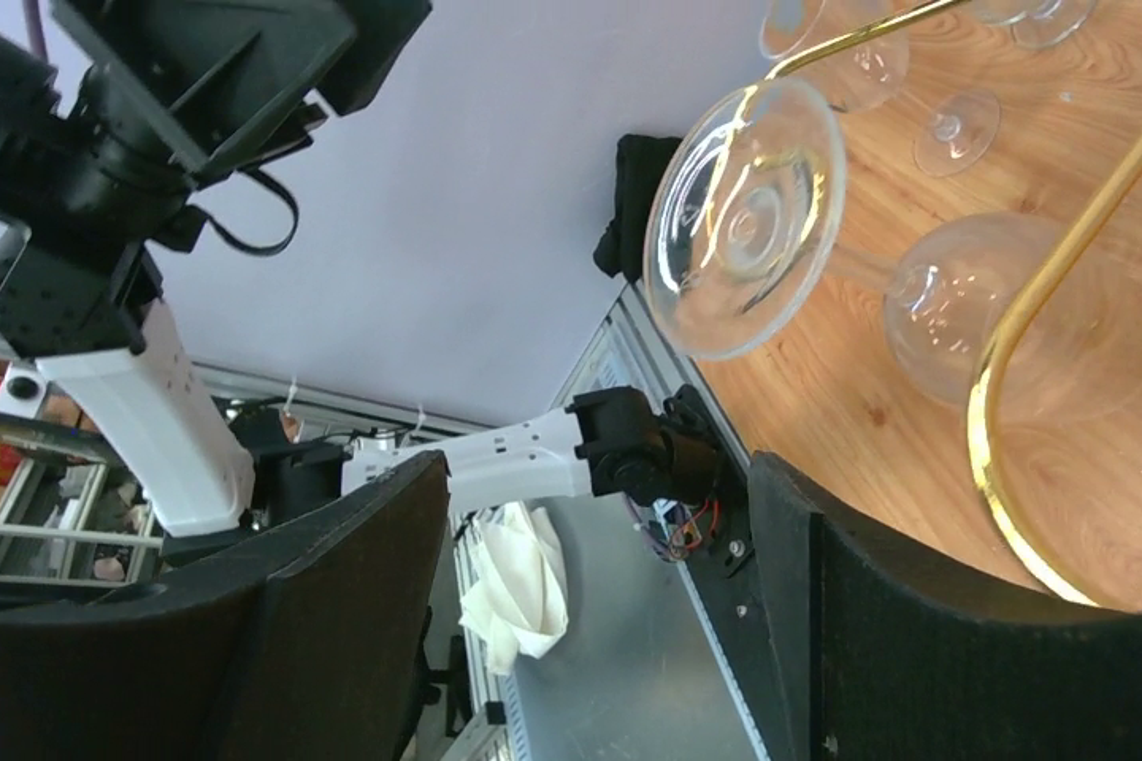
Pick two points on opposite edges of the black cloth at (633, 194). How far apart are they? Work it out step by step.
Physical size ≈ 15.7 cm
Endpoints: (610, 276), (651, 136)
Size in pixels = √((651 - 610)² + (276 - 136)²) = 146 px
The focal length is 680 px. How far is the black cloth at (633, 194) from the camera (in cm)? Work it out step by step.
Distance = focal length × physical size / size in pixels = 680 × 15.7 / 146 = 73.1 cm
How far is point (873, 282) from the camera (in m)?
0.545
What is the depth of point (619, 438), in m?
0.550
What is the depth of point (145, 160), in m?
0.307
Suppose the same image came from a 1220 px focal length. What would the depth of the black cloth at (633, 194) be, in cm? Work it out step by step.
Distance = focal length × physical size / size in pixels = 1220 × 15.7 / 146 = 131.2 cm
